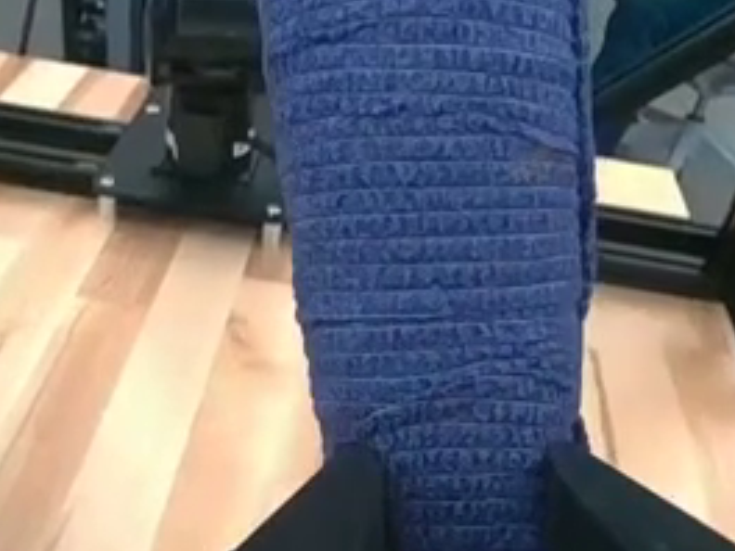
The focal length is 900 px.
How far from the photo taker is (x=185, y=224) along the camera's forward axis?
1.953ft

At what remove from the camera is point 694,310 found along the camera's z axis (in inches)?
23.66

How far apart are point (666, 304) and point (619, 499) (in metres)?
0.543

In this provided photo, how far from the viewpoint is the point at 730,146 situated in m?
2.429

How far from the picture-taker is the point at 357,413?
0.105 m

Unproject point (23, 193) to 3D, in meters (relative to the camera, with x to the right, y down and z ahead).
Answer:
(-0.226, -0.053, 0.599)

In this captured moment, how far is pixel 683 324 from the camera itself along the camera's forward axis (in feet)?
1.914

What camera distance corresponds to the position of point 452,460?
102 millimetres

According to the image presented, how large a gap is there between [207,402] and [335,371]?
0.372 metres

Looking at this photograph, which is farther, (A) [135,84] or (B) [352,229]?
(A) [135,84]

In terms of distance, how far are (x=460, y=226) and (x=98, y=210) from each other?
0.528 m

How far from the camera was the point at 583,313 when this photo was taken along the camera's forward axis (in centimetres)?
11.2

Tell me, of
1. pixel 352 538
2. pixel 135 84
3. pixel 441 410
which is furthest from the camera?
pixel 135 84

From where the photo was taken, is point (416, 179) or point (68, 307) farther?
point (68, 307)

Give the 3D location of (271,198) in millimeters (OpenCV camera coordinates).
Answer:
(-62, -49, 592)

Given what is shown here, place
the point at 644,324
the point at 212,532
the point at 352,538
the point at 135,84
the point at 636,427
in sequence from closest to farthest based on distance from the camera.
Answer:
1. the point at 352,538
2. the point at 212,532
3. the point at 636,427
4. the point at 644,324
5. the point at 135,84

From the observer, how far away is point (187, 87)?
0.564 m

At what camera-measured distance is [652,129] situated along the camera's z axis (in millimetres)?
2441

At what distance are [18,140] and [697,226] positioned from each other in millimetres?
488

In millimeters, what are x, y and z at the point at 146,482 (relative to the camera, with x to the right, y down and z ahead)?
(-103, 97, 417)

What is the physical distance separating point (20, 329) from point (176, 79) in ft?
0.589

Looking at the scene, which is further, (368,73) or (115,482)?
(115,482)

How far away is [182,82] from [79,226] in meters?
0.113
